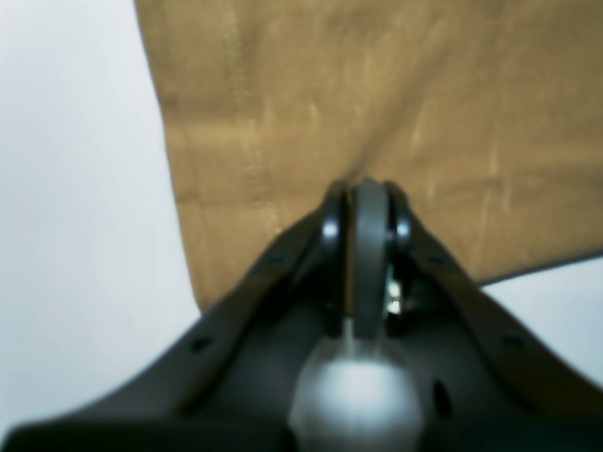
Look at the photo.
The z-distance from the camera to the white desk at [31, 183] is 11 centimetres.
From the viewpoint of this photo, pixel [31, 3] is 10 centimetres away.
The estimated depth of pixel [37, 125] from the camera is 11 centimetres.
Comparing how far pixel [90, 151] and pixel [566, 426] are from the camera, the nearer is pixel [566, 426].
